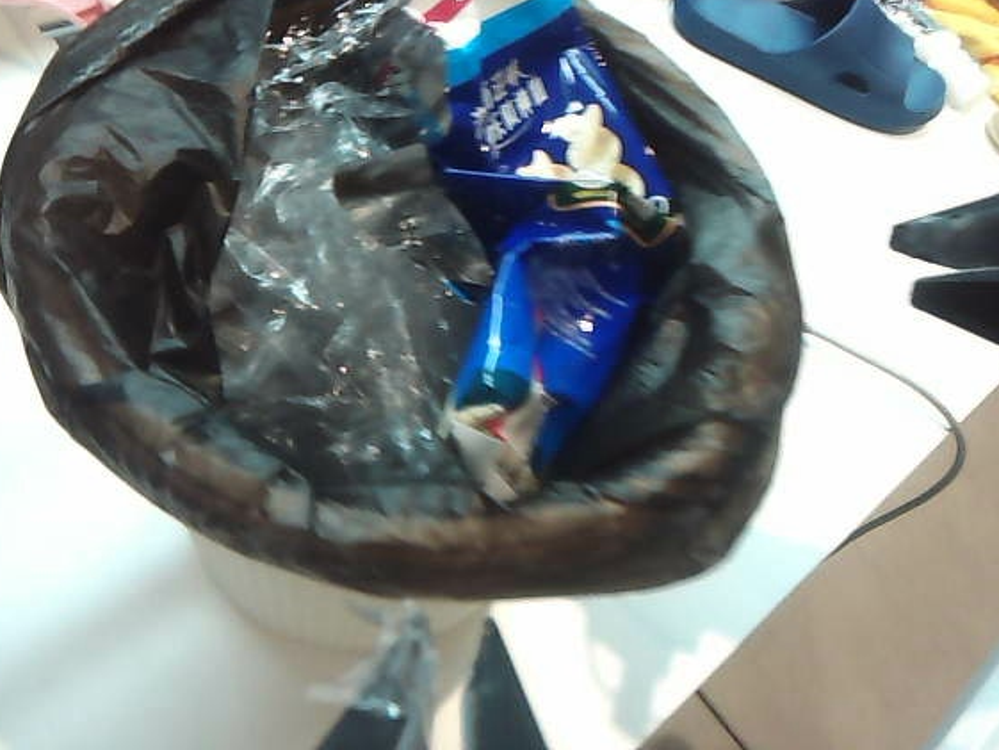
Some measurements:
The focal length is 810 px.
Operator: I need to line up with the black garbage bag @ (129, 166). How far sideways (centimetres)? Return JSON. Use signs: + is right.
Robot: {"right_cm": -10.5}
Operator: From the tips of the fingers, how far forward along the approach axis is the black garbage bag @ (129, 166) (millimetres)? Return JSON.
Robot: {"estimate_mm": 156}
